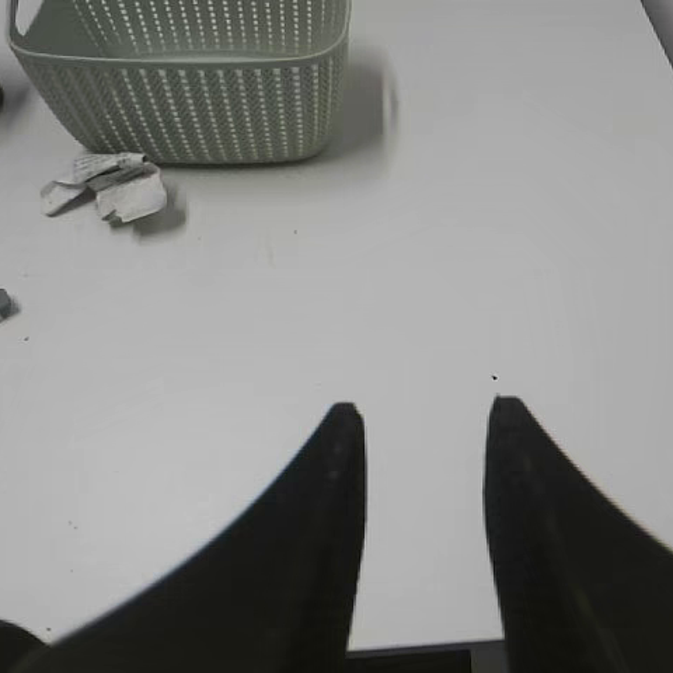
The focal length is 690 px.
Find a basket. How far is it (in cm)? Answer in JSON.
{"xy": [173, 80], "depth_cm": 41.6}
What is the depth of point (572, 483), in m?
0.090
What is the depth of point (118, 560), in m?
0.329
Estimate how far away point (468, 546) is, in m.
0.341
